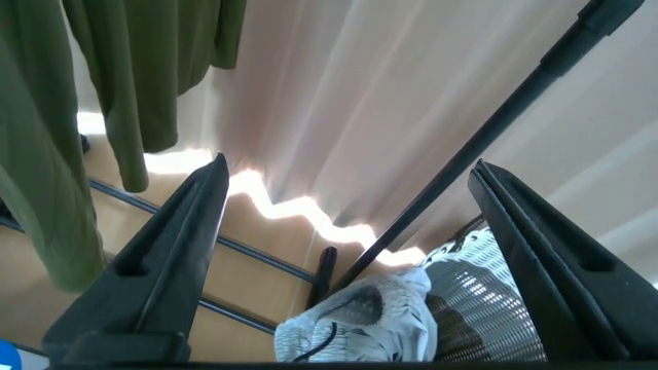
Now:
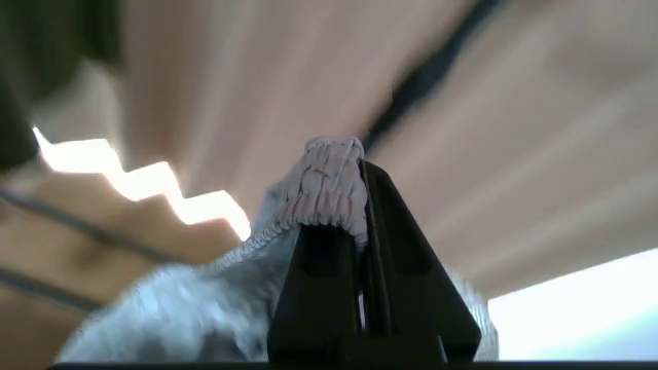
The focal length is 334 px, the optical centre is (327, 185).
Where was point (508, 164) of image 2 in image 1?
[619, 140]
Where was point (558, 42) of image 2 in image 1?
out of view
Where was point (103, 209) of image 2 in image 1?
hidden
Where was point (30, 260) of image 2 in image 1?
hidden
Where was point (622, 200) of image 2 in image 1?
out of view
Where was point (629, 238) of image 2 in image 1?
out of view
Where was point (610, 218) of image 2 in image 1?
out of view
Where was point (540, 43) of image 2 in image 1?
out of view
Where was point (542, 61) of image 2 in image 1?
out of view
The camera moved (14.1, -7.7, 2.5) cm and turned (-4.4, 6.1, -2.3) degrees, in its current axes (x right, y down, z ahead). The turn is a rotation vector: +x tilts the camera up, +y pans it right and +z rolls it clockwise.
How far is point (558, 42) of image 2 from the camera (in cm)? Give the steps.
In image 1: out of view, so can't triangulate
Estimated depth ≈ 46.9 cm
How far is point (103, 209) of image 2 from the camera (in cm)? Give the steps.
In image 1: hidden, so can't triangulate
Estimated depth ≈ 78.0 cm
